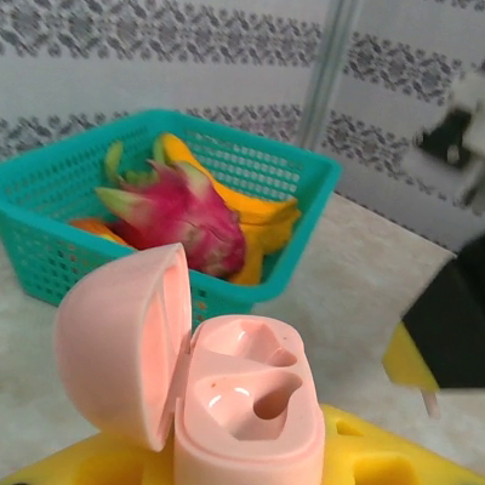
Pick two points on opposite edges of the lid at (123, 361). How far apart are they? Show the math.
True size ≈ 2.7 cm
Edge pixels: (123, 258), (123, 437)
Size in pixels = 437 - 258 = 179 px
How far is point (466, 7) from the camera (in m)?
0.67
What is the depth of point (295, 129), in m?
0.88
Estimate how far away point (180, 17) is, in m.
0.59
